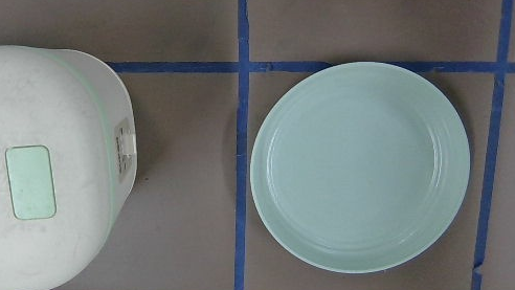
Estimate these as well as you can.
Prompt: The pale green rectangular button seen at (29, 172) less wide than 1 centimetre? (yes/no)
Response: No.

